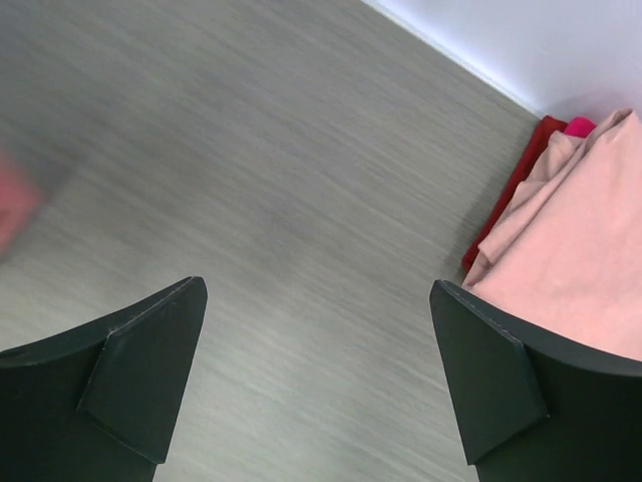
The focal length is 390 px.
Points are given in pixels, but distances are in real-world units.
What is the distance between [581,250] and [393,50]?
0.283m

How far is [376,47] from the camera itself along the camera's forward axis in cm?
43.4

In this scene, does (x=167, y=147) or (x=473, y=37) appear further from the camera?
(x=473, y=37)

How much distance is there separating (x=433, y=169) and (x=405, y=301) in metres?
0.147

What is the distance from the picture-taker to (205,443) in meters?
0.369

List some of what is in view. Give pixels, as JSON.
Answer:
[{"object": "red cloth", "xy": [522, 175]}]

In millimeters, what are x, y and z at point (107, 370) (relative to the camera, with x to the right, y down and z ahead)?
(-46, 28, 83)

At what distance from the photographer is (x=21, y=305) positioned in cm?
35.7

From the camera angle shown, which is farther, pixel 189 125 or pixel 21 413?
pixel 189 125

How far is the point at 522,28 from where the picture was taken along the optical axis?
39.0cm

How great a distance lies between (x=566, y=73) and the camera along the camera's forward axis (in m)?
0.410

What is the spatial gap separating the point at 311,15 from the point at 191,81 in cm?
15.1

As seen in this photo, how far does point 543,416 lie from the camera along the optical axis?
7.4 cm

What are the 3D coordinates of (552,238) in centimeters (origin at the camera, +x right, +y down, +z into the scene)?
(20.9, -0.2, 35.5)

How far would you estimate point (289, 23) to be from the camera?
0.422 m

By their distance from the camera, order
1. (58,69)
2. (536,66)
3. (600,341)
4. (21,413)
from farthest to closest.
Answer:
(536,66)
(58,69)
(600,341)
(21,413)

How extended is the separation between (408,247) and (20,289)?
0.376 metres

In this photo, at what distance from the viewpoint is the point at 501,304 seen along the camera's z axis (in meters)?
0.355
